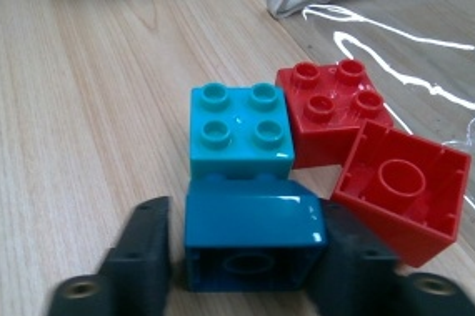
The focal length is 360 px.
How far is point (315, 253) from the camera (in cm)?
7.9
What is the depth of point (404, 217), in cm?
10.0
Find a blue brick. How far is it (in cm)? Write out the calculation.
Location: (239, 125)
Edges: (190, 131), (289, 131)
Size in the image = 289 - 190 = 99 px
Actual size ~ 3.1 cm
Depth = focal length * actual size / size in the image = 360 * 3.1 / 99 = 11.3 cm
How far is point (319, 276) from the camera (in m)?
0.082
